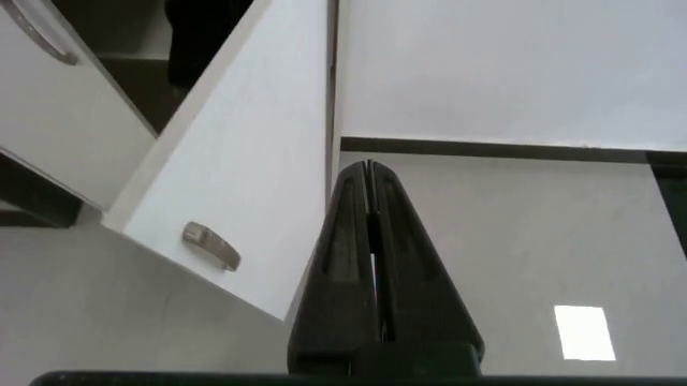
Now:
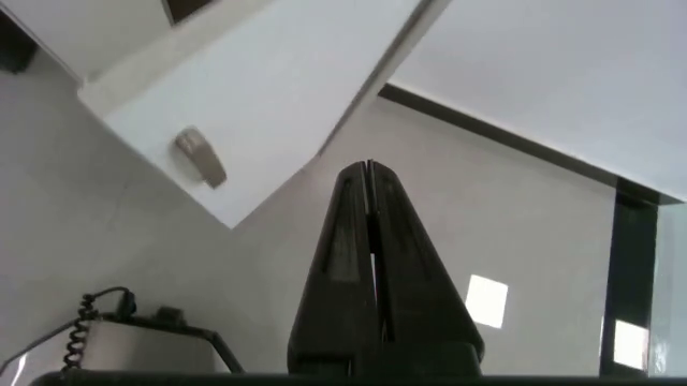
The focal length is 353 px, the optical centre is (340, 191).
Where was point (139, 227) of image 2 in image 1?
[186, 336]
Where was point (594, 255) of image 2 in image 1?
[658, 240]
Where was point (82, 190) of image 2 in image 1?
[132, 314]
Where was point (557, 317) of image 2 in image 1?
[646, 321]
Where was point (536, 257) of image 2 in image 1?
[591, 260]
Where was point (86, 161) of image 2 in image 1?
[132, 286]
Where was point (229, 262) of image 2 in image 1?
[275, 349]
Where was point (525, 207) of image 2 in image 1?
[558, 212]
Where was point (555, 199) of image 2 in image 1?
[587, 195]
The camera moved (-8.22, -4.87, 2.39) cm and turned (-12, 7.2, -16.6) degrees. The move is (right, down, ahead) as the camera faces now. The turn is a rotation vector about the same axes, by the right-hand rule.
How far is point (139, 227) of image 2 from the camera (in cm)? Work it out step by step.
Same point in image 1: (186, 336)
Lens distortion: small
Corrected for the turn = (186, 336) rotated by (12, -7.2, 16.6) degrees = (114, 207)
Shift in x = 114 - 139 = -25 px
Pixels from centre = 114 - 340 = -226 px
Depth = (focal length * move right - pixels from centre * move ahead) / shift = (353 * (-8.22) - (-226) * 2.39) / (-25) = (-2901.66 - (-540.14)) / (-25) = -2361.52 / (-25) = 94.5 cm
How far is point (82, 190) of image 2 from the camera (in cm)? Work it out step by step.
Same point in image 1: (132, 314)
Lens distortion: small
Corrected for the turn = (132, 314) rotated by (12, -7.2, 16.6) degrees = (58, 170)
Shift in x = 58 - 82 = -24 px
Pixels from centre = 58 - 340 = -282 px
Depth = (focal length * move right - pixels from centre * move ahead) / shift = (353 * (-8.22) - (-282) * 2.39) / (-24) = (-2901.66 - (-673.98)) / (-24) = -2227.68 / (-24) = 92.8 cm
